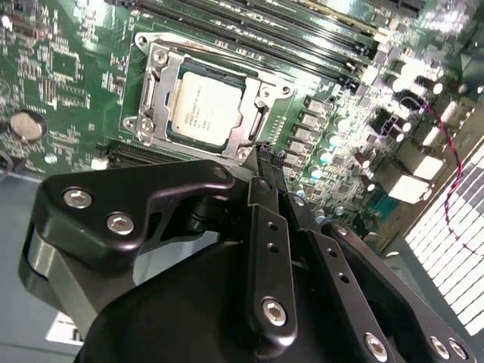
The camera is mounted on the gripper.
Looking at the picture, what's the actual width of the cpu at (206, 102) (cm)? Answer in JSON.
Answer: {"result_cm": 4}
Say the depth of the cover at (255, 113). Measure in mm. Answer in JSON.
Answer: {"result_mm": 199}
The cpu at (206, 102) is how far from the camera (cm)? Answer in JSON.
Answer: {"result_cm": 19}
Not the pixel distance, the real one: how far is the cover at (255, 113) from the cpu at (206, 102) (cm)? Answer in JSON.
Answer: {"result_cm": 3}
